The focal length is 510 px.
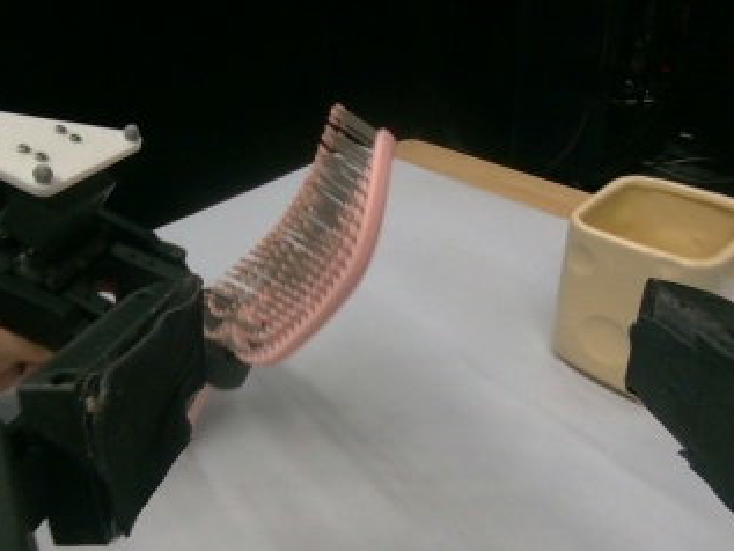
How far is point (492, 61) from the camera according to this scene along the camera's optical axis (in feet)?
4.82

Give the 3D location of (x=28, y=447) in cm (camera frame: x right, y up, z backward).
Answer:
(-4.1, -2.1, -6.1)

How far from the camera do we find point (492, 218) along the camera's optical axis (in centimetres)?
50.4

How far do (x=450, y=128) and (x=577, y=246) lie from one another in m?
1.44

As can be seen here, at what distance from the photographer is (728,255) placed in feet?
0.81

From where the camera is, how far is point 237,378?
0.790 feet

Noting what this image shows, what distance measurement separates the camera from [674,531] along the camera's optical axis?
0.812 ft

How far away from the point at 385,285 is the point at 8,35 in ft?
3.04

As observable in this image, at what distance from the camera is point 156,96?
3.660ft

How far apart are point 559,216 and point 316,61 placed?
1.02 m

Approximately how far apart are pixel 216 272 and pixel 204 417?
6.84 inches

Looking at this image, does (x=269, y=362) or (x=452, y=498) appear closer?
(x=269, y=362)

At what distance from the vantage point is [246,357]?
0.703ft

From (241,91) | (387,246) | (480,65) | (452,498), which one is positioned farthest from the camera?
(480,65)

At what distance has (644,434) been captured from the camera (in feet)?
0.96

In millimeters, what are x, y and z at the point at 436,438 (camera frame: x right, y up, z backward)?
(42, -99, -304)

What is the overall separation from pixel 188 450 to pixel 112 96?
3.222 ft

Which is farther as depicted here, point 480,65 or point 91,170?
point 480,65

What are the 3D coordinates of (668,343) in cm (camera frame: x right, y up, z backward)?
(4.9, -1.1, -8.2)

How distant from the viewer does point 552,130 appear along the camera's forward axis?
5.015 feet

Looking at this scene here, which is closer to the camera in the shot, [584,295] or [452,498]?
[452,498]

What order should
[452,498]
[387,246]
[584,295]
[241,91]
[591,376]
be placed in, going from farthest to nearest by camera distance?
[241,91] > [387,246] > [591,376] > [584,295] > [452,498]

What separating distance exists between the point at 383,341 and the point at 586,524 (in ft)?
0.58
